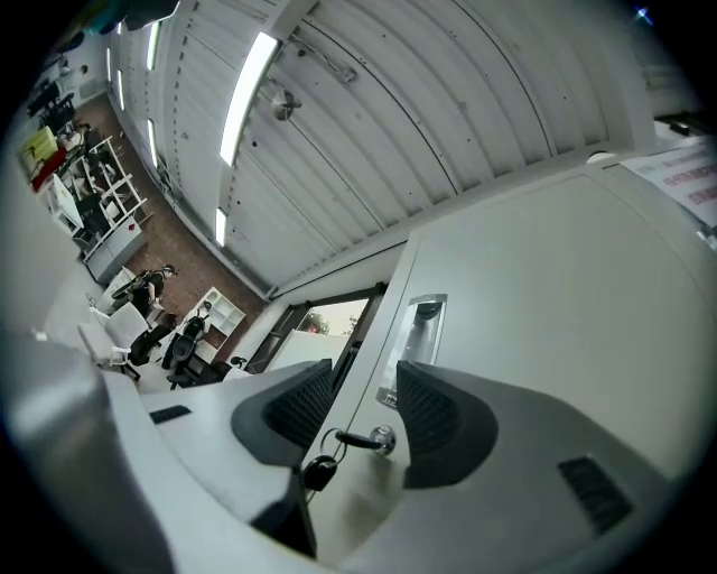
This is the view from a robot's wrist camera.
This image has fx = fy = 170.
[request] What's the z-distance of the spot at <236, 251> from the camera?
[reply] 3684 millimetres
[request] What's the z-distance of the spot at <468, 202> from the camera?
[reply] 940 millimetres
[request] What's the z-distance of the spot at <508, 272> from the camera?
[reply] 128 millimetres
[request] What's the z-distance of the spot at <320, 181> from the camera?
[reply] 1482 millimetres
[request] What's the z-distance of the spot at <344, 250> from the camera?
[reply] 2080 millimetres
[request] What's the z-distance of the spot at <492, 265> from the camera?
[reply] 140 millimetres
